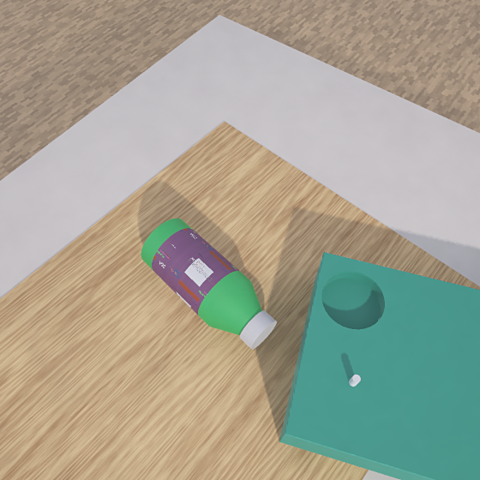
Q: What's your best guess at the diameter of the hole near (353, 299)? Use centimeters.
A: 4.9 centimetres
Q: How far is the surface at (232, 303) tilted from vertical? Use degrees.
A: 61°
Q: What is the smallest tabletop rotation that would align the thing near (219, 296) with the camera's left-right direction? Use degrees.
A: 45°
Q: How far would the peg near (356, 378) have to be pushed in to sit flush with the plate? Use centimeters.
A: 1.2 centimetres
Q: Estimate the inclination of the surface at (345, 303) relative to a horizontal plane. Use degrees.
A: 0°
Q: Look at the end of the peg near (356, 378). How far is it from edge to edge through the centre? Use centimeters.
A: 0.5 centimetres
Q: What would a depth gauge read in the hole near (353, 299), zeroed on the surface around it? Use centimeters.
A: 1.3 centimetres
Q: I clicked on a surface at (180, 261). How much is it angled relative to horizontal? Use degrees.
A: 22°
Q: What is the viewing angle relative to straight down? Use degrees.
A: 31°
